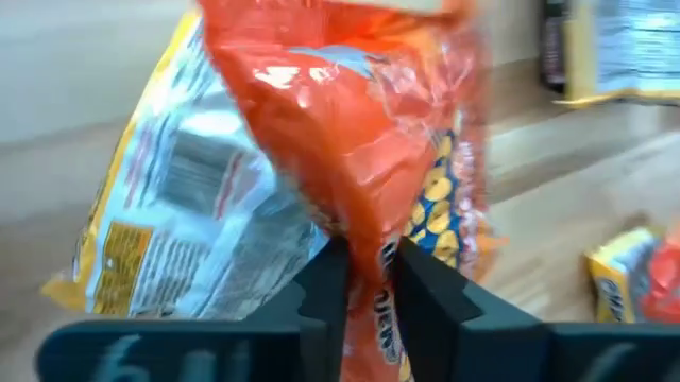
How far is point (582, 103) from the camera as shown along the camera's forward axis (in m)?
0.188

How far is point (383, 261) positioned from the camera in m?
0.090

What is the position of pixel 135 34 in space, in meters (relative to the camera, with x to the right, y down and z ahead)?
(-0.088, -0.068, 0.145)

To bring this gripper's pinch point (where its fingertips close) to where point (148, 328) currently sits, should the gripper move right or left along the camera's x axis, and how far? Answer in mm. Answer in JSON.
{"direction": "left", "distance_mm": 30}

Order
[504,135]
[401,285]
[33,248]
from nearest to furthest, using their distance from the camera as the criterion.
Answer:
[401,285] → [33,248] → [504,135]

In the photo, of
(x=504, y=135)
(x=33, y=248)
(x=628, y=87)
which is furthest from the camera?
(x=504, y=135)

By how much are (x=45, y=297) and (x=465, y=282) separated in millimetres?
162

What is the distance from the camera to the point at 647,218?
299 millimetres

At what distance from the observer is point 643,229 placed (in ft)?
0.890

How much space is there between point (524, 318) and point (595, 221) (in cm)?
27.1

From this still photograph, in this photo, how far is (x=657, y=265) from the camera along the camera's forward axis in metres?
0.233

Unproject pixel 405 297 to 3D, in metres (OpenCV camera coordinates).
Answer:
(0.015, 0.026, 0.084)

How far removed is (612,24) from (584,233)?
0.514 feet

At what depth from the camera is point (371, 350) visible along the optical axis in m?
0.099

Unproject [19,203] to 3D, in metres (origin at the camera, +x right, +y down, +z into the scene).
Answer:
(-0.126, 0.004, 0.133)

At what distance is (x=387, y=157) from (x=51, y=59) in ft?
0.460

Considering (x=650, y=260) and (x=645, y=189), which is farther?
(x=645, y=189)

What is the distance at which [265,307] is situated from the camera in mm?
62

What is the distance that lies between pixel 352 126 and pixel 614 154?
28.6cm

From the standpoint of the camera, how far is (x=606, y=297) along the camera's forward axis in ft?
0.828

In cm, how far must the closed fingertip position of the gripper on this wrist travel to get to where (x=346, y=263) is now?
2.7

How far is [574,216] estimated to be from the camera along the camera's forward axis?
0.261 metres

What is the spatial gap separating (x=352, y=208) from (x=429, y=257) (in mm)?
24

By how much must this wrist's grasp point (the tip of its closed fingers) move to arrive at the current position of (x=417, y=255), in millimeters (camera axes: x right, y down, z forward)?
(9, -3, -19)

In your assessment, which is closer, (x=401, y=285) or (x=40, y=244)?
(x=401, y=285)

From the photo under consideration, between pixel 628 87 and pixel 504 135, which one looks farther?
pixel 504 135

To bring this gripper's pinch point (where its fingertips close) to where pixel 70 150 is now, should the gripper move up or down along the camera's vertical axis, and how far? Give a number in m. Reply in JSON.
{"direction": "up", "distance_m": 0.037}
